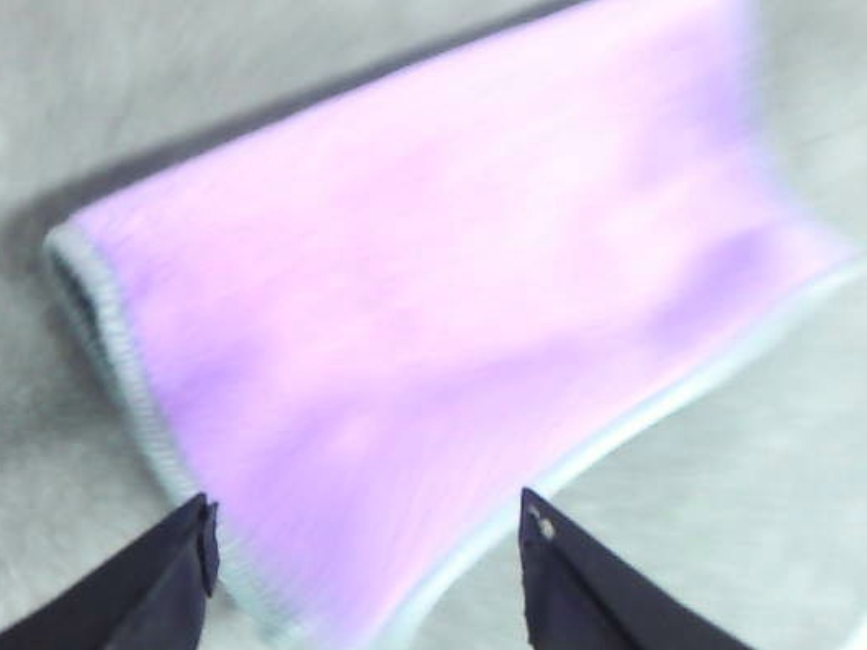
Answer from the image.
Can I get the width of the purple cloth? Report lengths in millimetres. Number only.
133
